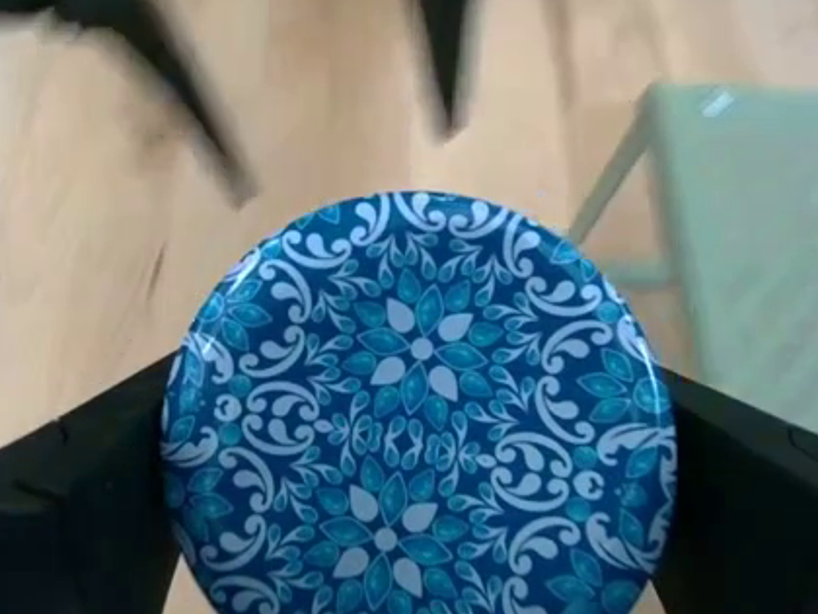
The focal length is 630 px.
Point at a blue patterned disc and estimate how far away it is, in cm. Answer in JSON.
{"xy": [421, 402], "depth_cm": 7.7}
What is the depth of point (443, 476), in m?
0.076
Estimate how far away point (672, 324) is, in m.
0.344
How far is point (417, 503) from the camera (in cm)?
7.6
